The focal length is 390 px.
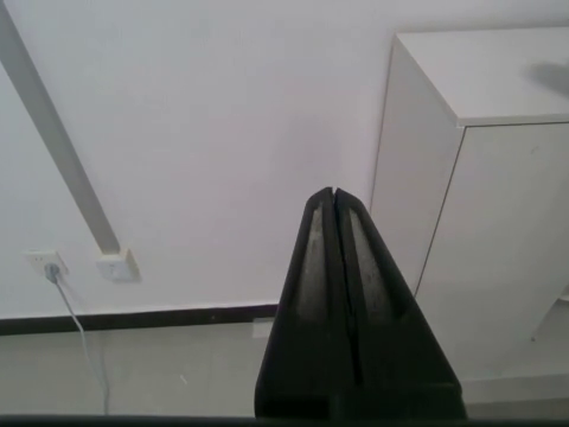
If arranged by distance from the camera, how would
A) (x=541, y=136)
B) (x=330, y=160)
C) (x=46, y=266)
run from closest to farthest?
(x=541, y=136) < (x=330, y=160) < (x=46, y=266)

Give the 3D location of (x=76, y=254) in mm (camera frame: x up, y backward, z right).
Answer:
(-89, -860, -450)

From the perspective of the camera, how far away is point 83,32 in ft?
1.83

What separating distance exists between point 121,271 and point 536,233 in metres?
0.79

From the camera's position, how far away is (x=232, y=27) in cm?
55.7

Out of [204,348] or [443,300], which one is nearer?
[443,300]

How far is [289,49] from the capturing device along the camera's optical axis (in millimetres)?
578

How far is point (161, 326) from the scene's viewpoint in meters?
1.04

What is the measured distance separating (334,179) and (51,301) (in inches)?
29.84

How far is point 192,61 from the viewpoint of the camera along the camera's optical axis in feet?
1.92

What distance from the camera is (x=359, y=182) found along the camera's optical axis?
744mm

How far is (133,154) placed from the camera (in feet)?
2.26

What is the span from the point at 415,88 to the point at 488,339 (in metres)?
0.45

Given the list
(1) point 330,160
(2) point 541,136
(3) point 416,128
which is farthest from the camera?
(1) point 330,160

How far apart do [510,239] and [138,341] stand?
0.91 meters

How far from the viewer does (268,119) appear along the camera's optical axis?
2.137 feet

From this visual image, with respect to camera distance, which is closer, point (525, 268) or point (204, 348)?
point (525, 268)

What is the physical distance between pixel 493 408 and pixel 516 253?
56.3cm

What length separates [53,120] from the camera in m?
0.64

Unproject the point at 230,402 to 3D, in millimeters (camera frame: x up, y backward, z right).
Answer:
(-440, -903, -125)

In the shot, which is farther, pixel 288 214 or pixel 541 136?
pixel 288 214

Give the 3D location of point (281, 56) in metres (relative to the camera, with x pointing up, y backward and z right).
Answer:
(0.235, -0.586, -0.004)

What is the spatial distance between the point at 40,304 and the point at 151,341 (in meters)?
0.28
